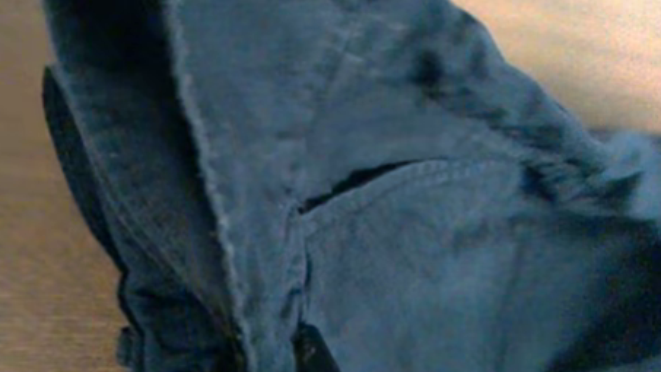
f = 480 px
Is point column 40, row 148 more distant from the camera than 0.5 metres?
nope
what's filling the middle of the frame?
a dark blue-grey garment
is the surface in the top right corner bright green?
no, it's light brown
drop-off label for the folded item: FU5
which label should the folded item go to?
The folded item should go to FU5.
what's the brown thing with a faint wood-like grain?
It's the wooden surface the clothing is lying on.
